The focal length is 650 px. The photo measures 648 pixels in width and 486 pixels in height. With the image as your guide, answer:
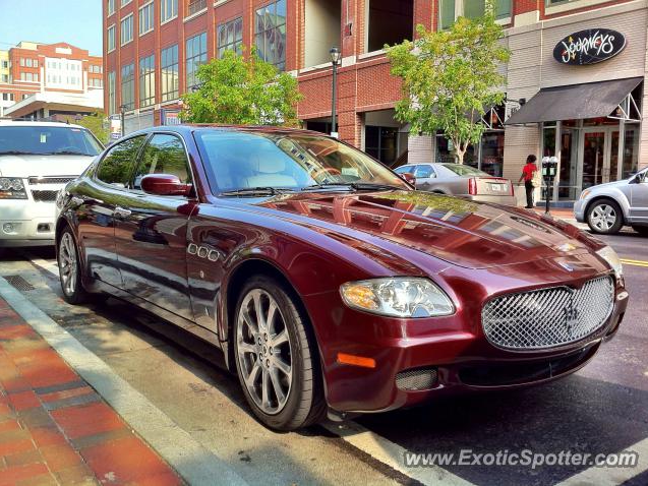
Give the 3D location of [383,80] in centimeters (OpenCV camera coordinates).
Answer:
(239, -658, 2636)

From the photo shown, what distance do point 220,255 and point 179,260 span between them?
1.68 ft

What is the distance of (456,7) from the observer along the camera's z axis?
23575 millimetres

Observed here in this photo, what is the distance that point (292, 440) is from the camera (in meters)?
3.09

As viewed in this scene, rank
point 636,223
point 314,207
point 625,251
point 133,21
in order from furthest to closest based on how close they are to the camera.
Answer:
point 133,21 → point 636,223 → point 625,251 → point 314,207

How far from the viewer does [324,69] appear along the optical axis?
29875 millimetres

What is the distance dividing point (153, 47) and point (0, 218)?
139ft

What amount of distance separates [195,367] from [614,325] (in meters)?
2.51

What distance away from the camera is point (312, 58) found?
31297mm

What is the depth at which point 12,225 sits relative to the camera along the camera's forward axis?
8003 mm

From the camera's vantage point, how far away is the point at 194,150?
4098mm

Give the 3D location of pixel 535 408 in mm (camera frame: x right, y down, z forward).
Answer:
(1113, 870, 3417)

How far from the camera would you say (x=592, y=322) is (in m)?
3.04

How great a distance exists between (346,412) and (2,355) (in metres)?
2.57

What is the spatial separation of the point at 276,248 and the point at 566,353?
54.3 inches

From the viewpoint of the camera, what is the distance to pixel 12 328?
4.85m

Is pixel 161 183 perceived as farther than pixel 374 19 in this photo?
No

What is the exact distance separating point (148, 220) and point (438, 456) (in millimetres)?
2429

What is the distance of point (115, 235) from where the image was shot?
187 inches

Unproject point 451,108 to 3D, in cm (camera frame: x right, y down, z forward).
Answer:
(380, -403, 1940)

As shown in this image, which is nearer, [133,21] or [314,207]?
[314,207]

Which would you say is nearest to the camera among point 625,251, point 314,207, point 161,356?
point 314,207

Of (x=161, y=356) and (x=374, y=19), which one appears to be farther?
(x=374, y=19)
